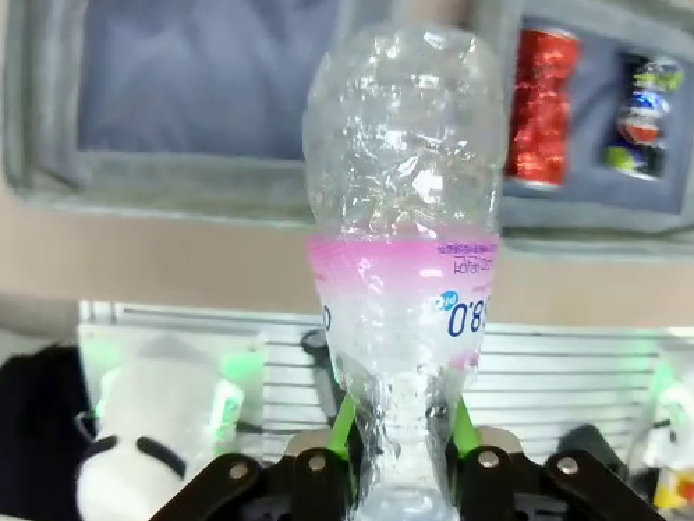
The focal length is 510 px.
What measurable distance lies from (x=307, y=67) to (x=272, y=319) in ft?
1.05

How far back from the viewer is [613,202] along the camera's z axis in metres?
0.43

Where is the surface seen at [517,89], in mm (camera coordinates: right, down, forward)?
(133, -135, 367)

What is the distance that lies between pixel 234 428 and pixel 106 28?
47.2 centimetres

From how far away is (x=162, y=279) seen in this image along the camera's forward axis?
42.6 centimetres

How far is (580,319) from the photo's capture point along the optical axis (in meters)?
0.47

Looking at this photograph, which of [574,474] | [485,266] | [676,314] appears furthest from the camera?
[676,314]

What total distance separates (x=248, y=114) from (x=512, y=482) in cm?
34.7

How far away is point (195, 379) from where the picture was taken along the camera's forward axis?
1.849ft

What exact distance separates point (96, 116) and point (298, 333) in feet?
1.13

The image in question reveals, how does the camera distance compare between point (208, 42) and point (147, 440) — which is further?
point (147, 440)

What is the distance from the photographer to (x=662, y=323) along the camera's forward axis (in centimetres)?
48.0

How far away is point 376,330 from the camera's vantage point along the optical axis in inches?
4.53

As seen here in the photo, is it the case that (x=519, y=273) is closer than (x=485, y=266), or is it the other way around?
(x=485, y=266)

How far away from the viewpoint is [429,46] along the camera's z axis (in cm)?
10.9

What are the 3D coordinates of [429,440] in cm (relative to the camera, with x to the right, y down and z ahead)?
(2.1, 4.6, 12.1)

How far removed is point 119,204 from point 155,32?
142mm

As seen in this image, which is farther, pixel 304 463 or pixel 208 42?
pixel 208 42

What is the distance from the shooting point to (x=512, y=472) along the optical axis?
0.10m

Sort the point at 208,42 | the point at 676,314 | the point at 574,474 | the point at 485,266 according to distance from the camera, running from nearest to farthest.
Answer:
the point at 574,474, the point at 485,266, the point at 208,42, the point at 676,314

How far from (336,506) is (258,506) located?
0.02 metres

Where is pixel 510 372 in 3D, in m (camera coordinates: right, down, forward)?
(0.222, 0.152, 0.651)

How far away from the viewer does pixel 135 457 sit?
0.41 meters
